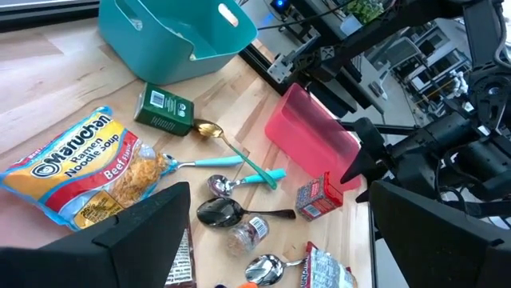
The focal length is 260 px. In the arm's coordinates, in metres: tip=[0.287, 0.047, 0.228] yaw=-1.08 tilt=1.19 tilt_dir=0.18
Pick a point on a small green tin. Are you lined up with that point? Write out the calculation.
Small green tin: pixel (163, 111)
Spot straight below the gripper: below the picture
Error right in the picture: about -0.027 m
Error up in the picture: about 0.234 m
Picture right, in the arm's axes = (cos(yaw), sin(yaw)) = (cos(-1.08), sin(-1.08)) = (0.471, -0.882)
Picture up, in the arm's axes = (-sin(yaw), cos(yaw)) = (0.882, 0.471)
Move = error right * picture right + error up * picture up = -0.027 * (0.471, -0.882) + 0.234 * (0.882, 0.471) = (0.194, 0.134) m
Goal = tip + move = (0.287, 0.047) + (0.194, 0.134) = (0.481, 0.181) m
Length of the move = sqrt(0.194^2 + 0.134^2) = 0.236 m
Lined up (within 0.02 m)? 0.236 >= 0.02, so no
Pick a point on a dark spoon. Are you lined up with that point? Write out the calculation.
Dark spoon: pixel (227, 212)
Spot straight below the gripper: below the picture
Error right in the picture: about 0.109 m
Error up in the picture: about 0.124 m
Picture right, in the arm's axes = (cos(yaw), sin(yaw)) = (cos(-1.08), sin(-1.08)) = (0.471, -0.882)
Picture up, in the arm's axes = (-sin(yaw), cos(yaw)) = (0.882, 0.471)
Move = error right * picture right + error up * picture up = 0.109 * (0.471, -0.882) + 0.124 * (0.882, 0.471) = (0.161, -0.038) m
Goal = tip + move = (0.287, 0.047) + (0.161, -0.038) = (0.448, 0.009) m
Length of the move = sqrt(0.161^2 + (-0.038)^2) = 0.165 m
Lined up (within 0.02 m)? 0.165 >= 0.02, so no
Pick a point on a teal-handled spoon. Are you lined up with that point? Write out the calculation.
Teal-handled spoon: pixel (239, 180)
Spot straight below the gripper: below the picture
Error right in the picture: about 0.129 m
Error up in the picture: about 0.193 m
Picture right, in the arm's axes = (cos(yaw), sin(yaw)) = (cos(-1.08), sin(-1.08)) = (0.471, -0.882)
Picture up, in the arm's axes = (-sin(yaw), cos(yaw)) = (0.882, 0.471)
Move = error right * picture right + error up * picture up = 0.129 * (0.471, -0.882) + 0.193 * (0.882, 0.471) = (0.231, -0.023) m
Goal = tip + move = (0.287, 0.047) + (0.231, -0.023) = (0.518, 0.024) m
Length of the move = sqrt(0.231^2 + (-0.023)^2) = 0.232 m
Lined up (within 0.02 m)? 0.232 >= 0.02, so no
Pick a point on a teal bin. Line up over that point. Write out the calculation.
Teal bin: pixel (172, 36)
Spot straight below the gripper: below the picture
Error right in the picture: about -0.061 m
Error up in the picture: about 0.287 m
Picture right, in the arm's axes = (cos(yaw), sin(yaw)) = (cos(-1.08), sin(-1.08)) = (0.471, -0.882)
Picture up, in the arm's axes = (-sin(yaw), cos(yaw)) = (0.882, 0.471)
Move = error right * picture right + error up * picture up = -0.061 * (0.471, -0.882) + 0.287 * (0.882, 0.471) = (0.224, 0.189) m
Goal = tip + move = (0.287, 0.047) + (0.224, 0.189) = (0.511, 0.236) m
Length of the move = sqrt(0.224^2 + 0.189^2) = 0.293 m
Lined up before the move (within 0.02 m)? 0.293 >= 0.02, so no
